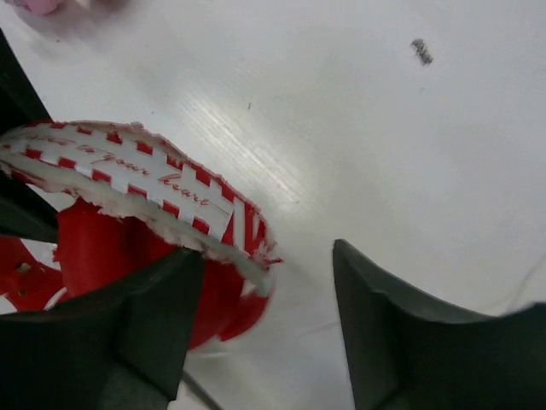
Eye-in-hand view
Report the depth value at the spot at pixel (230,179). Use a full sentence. From the lens, the spot at pixel (230,179) is about 13.1 inches away.
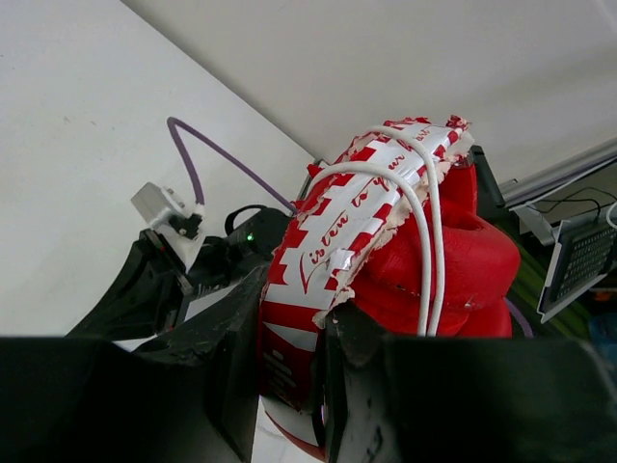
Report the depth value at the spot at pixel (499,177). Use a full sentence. From the lens, the spot at pixel (499,177) is about 30.0 inches away.
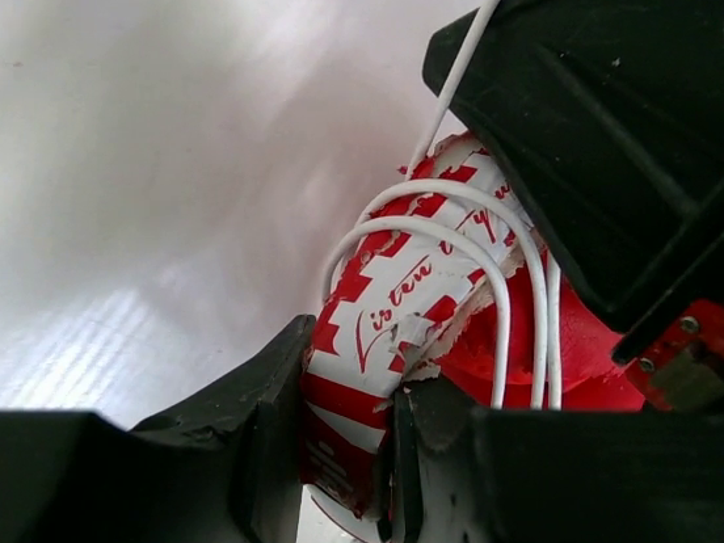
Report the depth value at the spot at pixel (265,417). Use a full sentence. From the lens, the spot at pixel (265,417) is about 3.3 inches away.
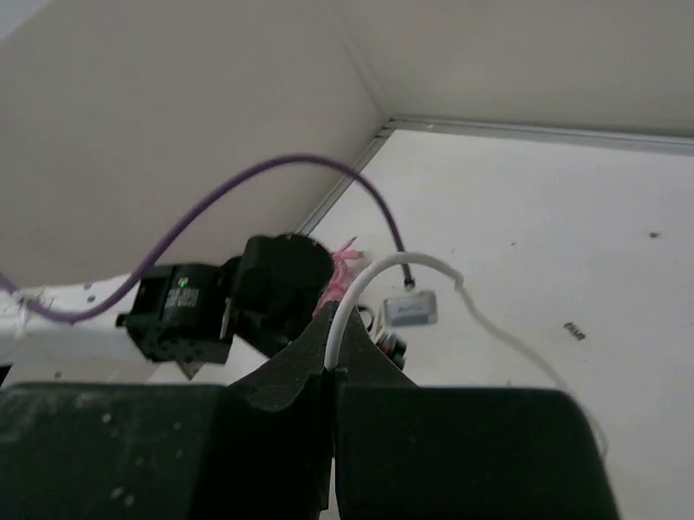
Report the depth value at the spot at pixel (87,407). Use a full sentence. From the lens, the spot at pixel (87,407) is about 1.3 inches away.
